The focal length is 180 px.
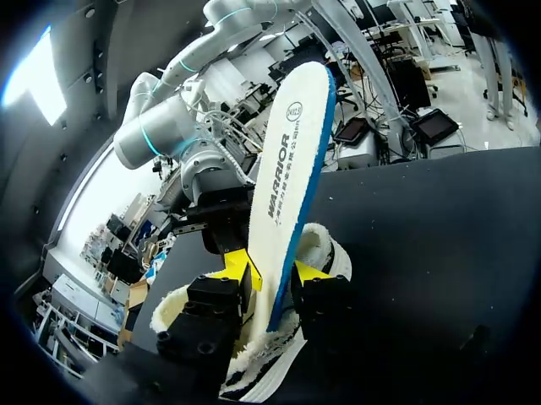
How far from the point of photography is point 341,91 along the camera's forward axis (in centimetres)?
199.6

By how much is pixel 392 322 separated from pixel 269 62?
764.8cm

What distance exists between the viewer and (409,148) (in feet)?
2.63

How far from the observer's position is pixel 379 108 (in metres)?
0.97

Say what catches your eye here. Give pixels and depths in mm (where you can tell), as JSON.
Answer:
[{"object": "shoe", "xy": [326, 248], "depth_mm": 141}, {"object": "insole", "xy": [292, 169]}]

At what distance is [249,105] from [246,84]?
0.93 m

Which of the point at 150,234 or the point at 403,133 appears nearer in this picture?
the point at 403,133

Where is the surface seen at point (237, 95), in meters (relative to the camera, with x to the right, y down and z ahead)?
(-1.185, -3.543, 5.391)

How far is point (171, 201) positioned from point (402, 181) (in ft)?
4.07

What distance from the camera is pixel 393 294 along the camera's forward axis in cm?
11.4

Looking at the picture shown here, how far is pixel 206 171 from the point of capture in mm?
259

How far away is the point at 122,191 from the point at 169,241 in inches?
141.77

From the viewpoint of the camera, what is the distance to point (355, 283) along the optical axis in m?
0.15

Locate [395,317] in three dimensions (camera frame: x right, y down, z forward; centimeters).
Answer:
(10.4, 10.2, 9.8)

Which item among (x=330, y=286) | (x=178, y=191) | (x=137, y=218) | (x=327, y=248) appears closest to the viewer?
(x=330, y=286)

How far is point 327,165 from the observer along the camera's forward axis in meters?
1.55

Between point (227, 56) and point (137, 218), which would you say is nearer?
point (137, 218)

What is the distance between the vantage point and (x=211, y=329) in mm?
53
